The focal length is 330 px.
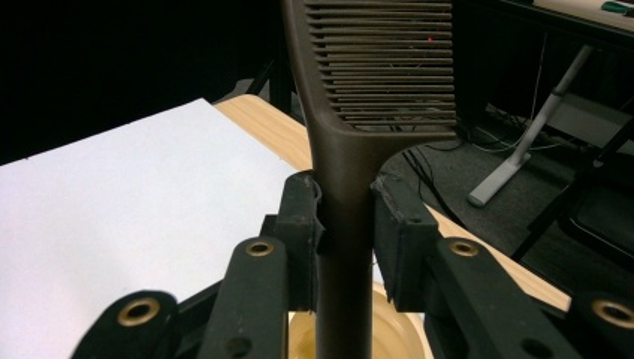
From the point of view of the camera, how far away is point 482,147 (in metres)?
1.581

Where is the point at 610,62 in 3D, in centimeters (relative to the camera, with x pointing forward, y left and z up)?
(112.9, -102.7, 40.8)

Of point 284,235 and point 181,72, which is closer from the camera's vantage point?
point 284,235

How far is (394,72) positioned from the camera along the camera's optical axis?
0.082 meters

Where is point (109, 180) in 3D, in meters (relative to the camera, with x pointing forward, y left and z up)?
(0.386, 0.247, -0.002)

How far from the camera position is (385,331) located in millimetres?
221

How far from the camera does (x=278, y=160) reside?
436 mm

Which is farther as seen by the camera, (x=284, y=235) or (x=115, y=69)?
(x=115, y=69)

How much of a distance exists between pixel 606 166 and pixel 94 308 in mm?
1100

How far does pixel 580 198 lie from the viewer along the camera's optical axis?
0.774m

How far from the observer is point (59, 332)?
0.859 feet

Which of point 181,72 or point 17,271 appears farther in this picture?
point 181,72

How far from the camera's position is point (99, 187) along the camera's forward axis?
377 millimetres

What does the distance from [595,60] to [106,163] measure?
1511 millimetres

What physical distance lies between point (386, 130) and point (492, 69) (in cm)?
150.8

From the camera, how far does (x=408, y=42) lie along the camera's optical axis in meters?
0.081

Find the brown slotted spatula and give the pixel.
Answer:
(352, 166)

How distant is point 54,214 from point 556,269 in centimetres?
139.2
